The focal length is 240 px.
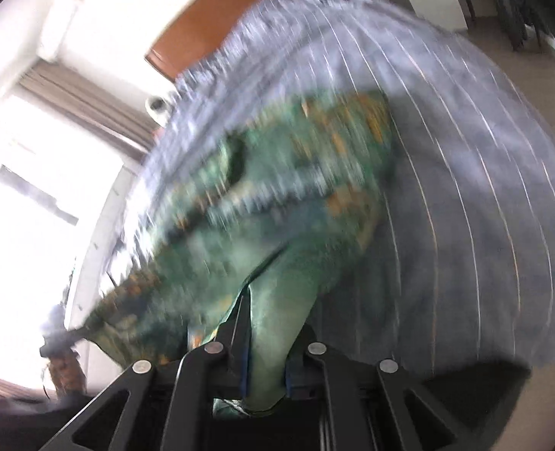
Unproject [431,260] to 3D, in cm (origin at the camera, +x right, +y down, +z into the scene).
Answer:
(16.0, 3.3, 20.6)

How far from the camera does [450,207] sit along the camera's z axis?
21.3 centimetres

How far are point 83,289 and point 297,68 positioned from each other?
2593mm

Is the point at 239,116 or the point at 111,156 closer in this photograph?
the point at 239,116

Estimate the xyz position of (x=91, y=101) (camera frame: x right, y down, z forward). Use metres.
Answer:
(-2.056, -1.457, 1.776)

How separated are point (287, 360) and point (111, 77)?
9.758 feet

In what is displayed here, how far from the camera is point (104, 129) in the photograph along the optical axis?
76.00 inches

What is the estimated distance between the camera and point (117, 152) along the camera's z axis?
218.5 cm

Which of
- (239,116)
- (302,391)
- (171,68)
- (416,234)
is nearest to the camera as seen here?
(302,391)

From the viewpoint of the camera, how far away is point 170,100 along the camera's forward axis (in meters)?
1.434

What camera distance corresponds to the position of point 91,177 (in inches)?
93.03

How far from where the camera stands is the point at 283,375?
0.070 meters

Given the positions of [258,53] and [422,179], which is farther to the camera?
[258,53]

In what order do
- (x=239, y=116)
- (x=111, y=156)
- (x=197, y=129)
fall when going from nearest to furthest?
(x=239, y=116)
(x=197, y=129)
(x=111, y=156)

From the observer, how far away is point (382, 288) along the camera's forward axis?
22.7cm

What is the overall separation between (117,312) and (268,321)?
6.10 inches

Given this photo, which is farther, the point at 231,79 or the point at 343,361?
the point at 231,79

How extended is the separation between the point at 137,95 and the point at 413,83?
2782 mm

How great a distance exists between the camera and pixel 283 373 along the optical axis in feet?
0.232

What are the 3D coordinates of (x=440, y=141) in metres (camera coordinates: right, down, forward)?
(0.220, -0.115, 0.249)

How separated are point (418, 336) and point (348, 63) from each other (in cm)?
54.7

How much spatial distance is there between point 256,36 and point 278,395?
5.142ft

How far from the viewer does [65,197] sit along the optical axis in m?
2.100
